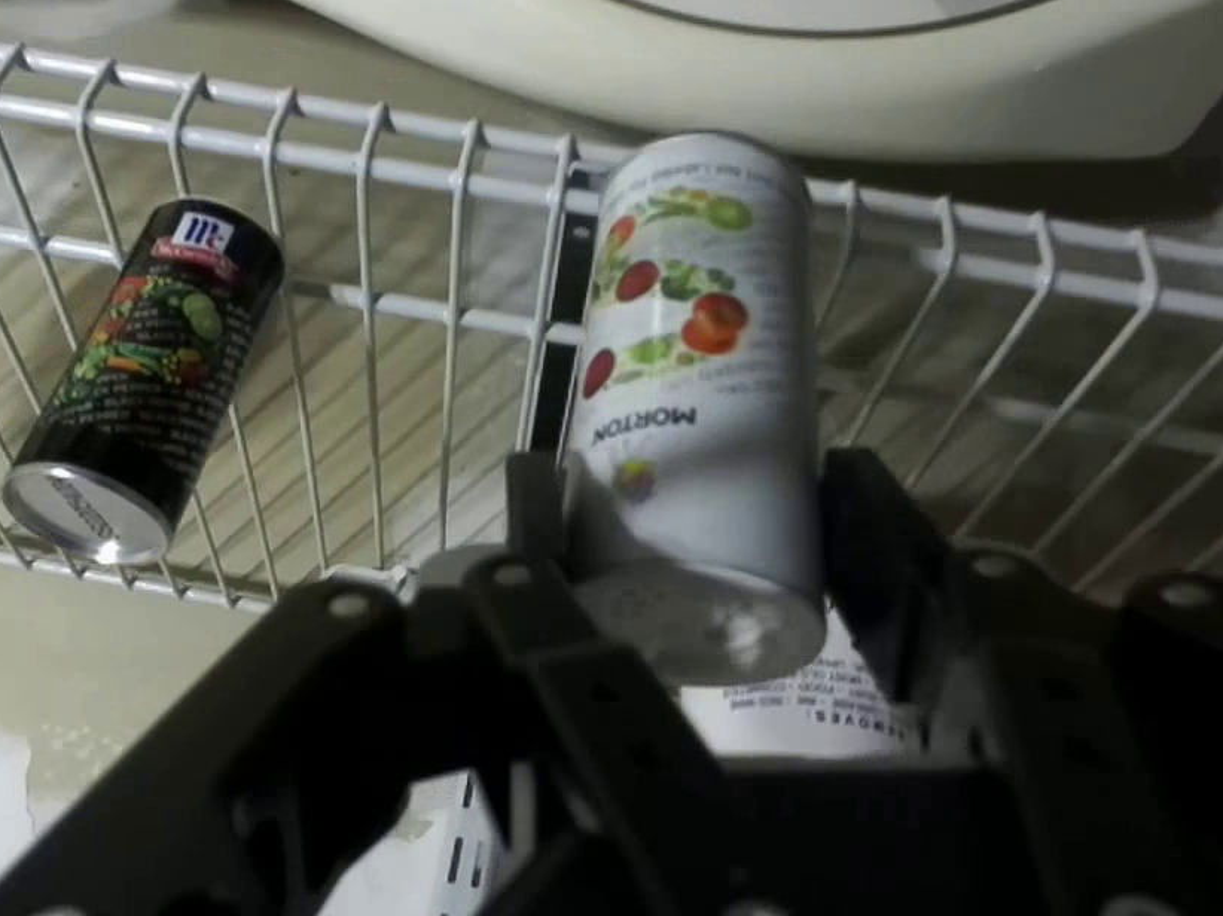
need width of the white container
Reply in plain English.
The real-world width of the white container is close to 0.039 m.
wondering how long the white container is
Reply in plain English.
In the real world, the longest dimension of the white container is about 0.097 m.
Camera-to-white container range? Reply in plain English.
Looking through the camera, the white container is about 0.169 m away.
